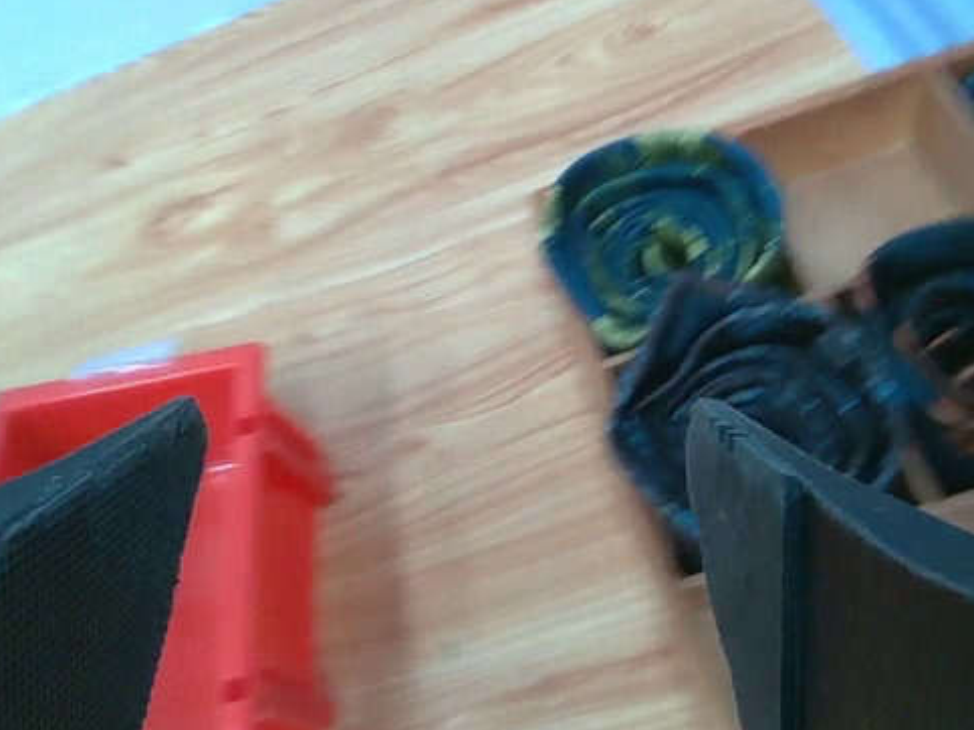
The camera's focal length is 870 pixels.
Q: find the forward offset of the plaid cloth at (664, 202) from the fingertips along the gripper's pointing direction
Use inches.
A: 7.2in
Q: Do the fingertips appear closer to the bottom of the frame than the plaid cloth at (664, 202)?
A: yes
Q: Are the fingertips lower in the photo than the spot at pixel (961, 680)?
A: no
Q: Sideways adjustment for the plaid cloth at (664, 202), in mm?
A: right by 80mm
